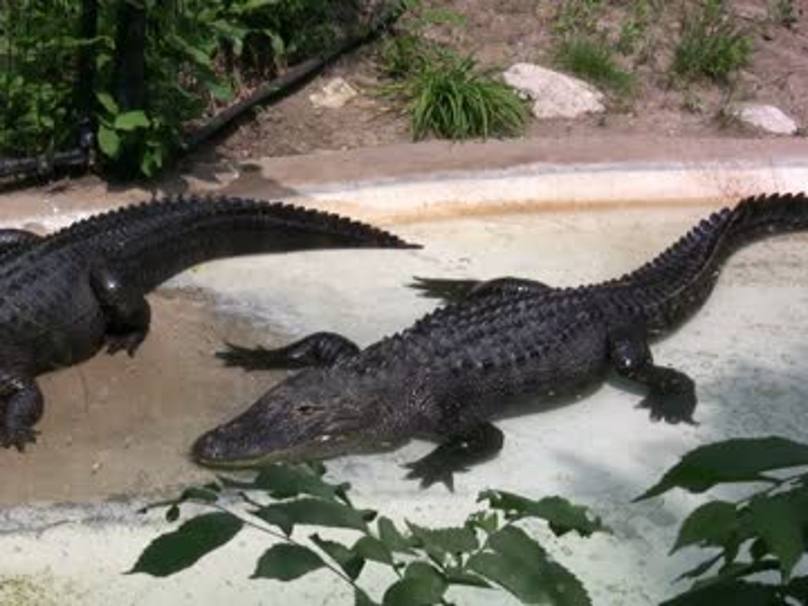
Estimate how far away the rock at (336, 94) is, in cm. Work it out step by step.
Edge pixels: (315, 107), (349, 83)
Physical size ≈ 20.5 cm
Size in the image = √((349 − 315)² + (107 − 83)²) = 42 px
Focal length ≈ 1550 px
Distance = focal length × physical size / size in the image = 1550 × 20.5 / 42 = 756.5 cm
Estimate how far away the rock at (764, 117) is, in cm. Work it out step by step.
Edge pixels: (733, 107), (798, 128)
Physical size ≈ 33.6 cm
Size in the image = √((798 − 733)² + (128 − 107)²) = 68 px
Distance = focal length × physical size / size in the image = 1550 × 33.6 / 68 = 765.9 cm
